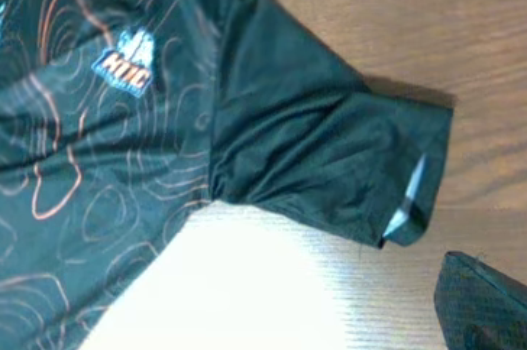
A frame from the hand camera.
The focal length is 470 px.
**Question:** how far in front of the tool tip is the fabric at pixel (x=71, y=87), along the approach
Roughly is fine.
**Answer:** Looks like 37 centimeters.

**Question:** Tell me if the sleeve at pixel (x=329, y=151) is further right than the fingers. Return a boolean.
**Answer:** True

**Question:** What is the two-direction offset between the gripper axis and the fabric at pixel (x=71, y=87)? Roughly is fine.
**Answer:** Shift 13 centimeters left and 9 centimeters down.

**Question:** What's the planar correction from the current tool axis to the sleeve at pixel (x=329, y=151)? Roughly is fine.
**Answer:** Go 10 centimeters right and 11 centimeters down.

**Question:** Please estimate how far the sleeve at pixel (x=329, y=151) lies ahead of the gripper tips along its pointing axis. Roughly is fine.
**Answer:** 27 centimeters more.

